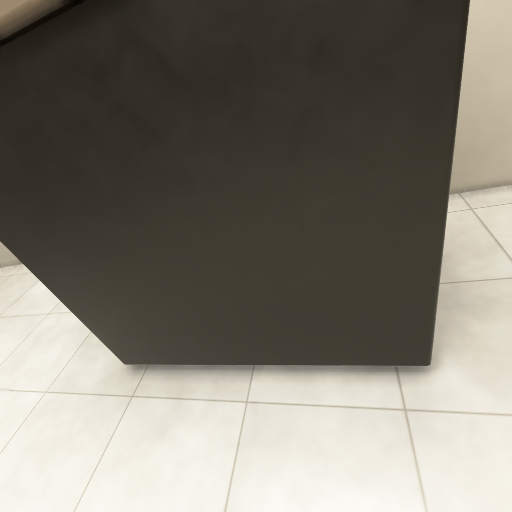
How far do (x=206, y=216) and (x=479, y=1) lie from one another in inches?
38.26

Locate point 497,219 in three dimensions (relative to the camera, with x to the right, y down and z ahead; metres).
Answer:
(0.787, -0.119, 0.926)

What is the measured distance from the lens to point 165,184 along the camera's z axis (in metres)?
0.442

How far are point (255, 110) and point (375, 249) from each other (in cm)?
27.2

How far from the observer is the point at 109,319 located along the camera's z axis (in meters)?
0.723

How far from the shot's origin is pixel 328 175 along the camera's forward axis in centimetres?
38.7

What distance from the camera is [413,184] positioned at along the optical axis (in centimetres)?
37.4

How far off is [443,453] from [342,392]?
0.200m

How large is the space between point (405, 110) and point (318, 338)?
0.455 metres

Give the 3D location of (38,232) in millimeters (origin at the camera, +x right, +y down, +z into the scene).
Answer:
(-432, -47, 564)

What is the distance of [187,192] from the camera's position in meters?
0.444

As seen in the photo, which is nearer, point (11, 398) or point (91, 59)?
point (91, 59)

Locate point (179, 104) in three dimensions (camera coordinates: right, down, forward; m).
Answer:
(-0.098, -0.194, 0.364)

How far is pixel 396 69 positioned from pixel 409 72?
0.046ft

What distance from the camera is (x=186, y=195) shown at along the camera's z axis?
44.8cm

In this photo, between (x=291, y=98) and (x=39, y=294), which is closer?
(x=291, y=98)

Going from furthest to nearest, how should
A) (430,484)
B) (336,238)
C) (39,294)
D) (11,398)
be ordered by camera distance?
1. (39,294)
2. (11,398)
3. (430,484)
4. (336,238)

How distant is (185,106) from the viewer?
0.364 metres

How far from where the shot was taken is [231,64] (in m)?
0.326

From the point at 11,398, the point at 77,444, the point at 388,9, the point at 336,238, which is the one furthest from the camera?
the point at 11,398

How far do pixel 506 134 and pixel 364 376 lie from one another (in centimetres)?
94.3

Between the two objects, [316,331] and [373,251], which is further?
[316,331]

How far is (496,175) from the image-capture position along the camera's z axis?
3.381 ft
